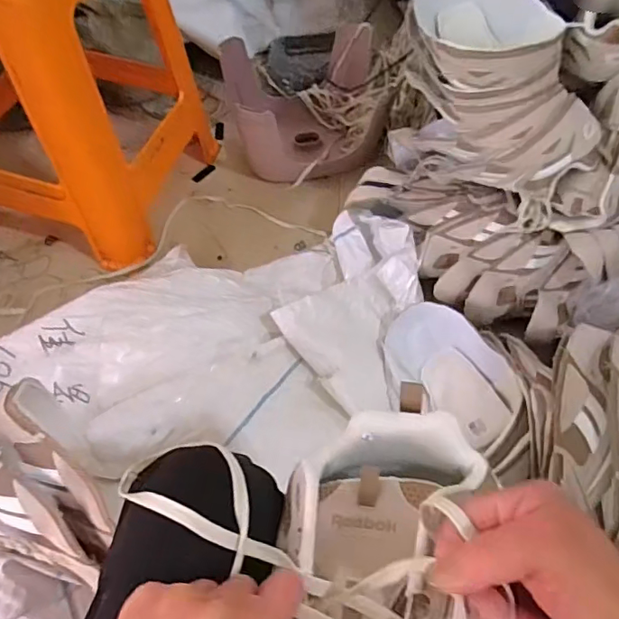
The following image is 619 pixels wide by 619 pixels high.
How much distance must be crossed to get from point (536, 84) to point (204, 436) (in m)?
0.617

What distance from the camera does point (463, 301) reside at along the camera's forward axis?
788mm

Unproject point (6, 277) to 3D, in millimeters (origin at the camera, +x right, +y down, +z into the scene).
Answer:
(-520, -55, 898)

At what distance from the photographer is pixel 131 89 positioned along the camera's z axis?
114.3cm

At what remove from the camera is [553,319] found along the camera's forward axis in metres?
0.735

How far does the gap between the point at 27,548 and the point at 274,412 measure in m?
0.307

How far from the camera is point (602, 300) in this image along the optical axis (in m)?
0.730

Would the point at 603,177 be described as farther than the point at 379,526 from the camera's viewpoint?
Yes

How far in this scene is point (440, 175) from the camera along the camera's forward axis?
82.6cm

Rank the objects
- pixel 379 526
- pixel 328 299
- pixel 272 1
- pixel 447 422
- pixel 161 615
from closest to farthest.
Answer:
pixel 161 615
pixel 379 526
pixel 447 422
pixel 328 299
pixel 272 1

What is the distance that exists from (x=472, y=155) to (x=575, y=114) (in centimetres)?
13.2

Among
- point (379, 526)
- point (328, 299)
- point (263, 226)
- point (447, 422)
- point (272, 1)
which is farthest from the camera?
point (272, 1)

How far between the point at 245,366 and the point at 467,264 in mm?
368

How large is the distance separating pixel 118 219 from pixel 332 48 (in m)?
0.556

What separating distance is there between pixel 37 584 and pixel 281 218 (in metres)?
0.688

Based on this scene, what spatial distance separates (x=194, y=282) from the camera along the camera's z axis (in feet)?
2.580

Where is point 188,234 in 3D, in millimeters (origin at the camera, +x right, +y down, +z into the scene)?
(-220, -137, 950)

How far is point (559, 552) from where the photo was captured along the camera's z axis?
0.211m

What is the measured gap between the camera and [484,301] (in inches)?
30.49

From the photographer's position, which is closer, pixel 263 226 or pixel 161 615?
pixel 161 615

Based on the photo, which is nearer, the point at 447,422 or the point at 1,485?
the point at 447,422

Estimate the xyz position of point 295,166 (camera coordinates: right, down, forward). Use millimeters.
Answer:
(-27, -271, 992)

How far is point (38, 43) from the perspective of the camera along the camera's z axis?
636mm
